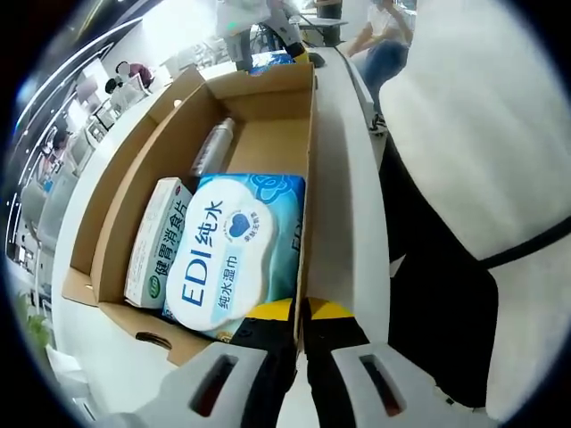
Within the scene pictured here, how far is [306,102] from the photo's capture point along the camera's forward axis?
22.4cm

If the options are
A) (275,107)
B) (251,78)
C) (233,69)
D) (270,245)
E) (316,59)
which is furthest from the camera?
(233,69)

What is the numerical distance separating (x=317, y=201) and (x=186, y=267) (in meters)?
0.137

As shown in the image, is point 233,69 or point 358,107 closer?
point 358,107

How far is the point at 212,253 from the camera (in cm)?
11.4

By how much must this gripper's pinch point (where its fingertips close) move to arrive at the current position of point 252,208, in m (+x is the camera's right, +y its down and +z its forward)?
(-0.026, -0.057, 0.001)

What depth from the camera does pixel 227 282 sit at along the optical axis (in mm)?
106

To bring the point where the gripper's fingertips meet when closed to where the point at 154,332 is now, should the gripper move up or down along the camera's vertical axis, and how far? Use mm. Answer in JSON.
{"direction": "down", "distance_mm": 23}

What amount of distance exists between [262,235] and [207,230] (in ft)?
0.134

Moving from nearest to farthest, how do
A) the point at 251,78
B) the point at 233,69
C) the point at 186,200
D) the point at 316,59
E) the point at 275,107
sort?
1. the point at 186,200
2. the point at 251,78
3. the point at 275,107
4. the point at 316,59
5. the point at 233,69

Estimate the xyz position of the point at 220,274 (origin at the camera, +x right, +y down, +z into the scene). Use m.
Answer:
(-0.046, 0.035, 0.108)

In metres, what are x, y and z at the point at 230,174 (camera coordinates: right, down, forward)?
(-0.055, -0.037, 0.152)

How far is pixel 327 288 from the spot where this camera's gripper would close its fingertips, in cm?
4.5

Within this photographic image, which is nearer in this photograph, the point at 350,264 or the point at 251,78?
the point at 350,264

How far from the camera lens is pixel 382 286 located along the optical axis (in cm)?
14.8

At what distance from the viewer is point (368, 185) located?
19.3 centimetres

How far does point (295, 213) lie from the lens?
0.439 ft

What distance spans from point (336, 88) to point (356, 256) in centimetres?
30.7

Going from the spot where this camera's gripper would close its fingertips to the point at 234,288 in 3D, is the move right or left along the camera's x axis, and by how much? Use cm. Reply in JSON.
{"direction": "left", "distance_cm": 3.4}

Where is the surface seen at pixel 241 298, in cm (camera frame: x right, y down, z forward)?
(-3.1, 4.7, 10.1)

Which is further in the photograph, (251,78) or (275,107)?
(275,107)

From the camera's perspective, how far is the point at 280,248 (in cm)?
12.1

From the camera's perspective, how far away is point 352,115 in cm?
24.7

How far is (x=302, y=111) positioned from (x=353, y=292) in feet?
0.771

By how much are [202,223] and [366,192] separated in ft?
0.522

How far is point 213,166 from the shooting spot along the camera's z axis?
205 mm

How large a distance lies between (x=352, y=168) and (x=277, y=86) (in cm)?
14.6
